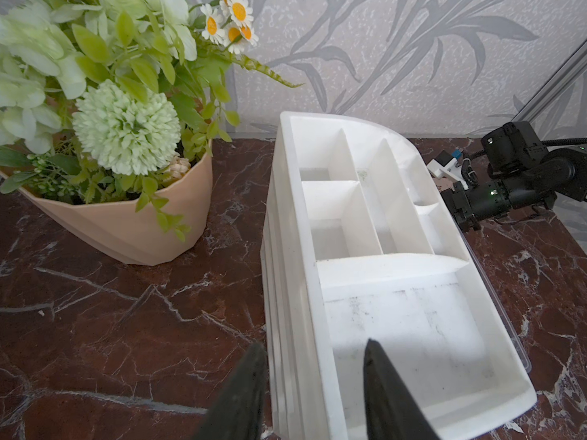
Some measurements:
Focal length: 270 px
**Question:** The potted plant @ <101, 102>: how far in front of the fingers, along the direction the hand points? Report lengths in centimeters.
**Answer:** 12.2

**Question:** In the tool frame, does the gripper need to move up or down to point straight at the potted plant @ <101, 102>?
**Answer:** up

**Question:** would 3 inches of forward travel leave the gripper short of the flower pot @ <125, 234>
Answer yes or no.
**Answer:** Yes

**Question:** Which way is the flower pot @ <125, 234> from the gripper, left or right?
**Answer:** left

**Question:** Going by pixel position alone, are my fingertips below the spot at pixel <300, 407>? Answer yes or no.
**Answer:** No

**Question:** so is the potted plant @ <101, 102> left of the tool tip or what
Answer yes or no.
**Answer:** Yes

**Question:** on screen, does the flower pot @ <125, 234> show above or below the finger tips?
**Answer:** Above

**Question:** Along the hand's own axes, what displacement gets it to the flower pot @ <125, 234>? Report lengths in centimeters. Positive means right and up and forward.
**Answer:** (-20.2, -7.3, 18.3)

